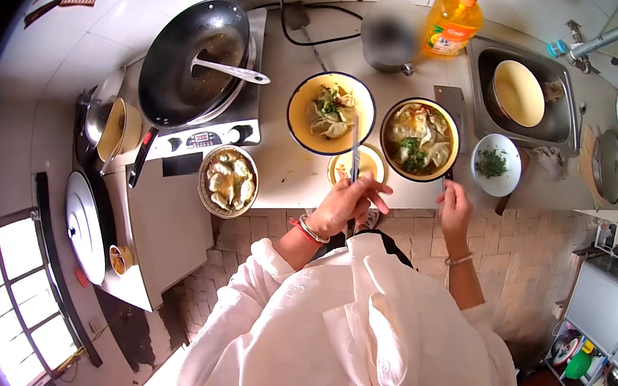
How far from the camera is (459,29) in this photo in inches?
13.43

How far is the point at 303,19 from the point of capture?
546mm

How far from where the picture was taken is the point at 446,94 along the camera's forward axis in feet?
1.65

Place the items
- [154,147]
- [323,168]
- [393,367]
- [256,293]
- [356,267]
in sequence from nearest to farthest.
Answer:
1. [393,367]
2. [356,267]
3. [256,293]
4. [323,168]
5. [154,147]

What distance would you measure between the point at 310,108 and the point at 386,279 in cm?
42.7

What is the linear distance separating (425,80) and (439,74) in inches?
1.84

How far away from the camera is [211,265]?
1.60 meters

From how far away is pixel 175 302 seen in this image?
154.4 centimetres

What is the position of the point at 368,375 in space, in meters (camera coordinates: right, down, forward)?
(0.046, 0.152, 0.154)

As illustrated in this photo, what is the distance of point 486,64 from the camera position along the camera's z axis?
491 mm

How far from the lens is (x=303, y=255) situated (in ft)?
1.25

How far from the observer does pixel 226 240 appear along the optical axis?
1.51m

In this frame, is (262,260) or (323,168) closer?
(262,260)

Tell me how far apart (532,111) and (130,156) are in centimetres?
138.5

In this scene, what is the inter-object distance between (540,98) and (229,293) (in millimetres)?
970

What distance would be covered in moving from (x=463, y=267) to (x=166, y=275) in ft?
3.62

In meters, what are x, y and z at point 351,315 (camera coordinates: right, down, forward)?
(0.039, 0.119, 0.210)

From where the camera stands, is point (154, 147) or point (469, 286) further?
point (154, 147)

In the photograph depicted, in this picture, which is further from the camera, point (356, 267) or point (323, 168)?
point (323, 168)

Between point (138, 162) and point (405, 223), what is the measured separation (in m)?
1.25

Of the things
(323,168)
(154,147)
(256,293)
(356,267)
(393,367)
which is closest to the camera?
(393,367)

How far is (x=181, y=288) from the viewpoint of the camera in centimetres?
163.9

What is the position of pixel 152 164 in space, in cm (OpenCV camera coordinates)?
(-72.2, -14.2, 92.4)
